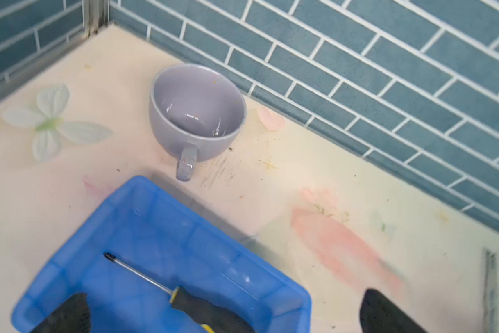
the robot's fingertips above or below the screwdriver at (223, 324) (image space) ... Above.
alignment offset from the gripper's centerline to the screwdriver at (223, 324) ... Left 0.002 metres, down 0.170 metres.
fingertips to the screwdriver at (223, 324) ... 0.191 metres.
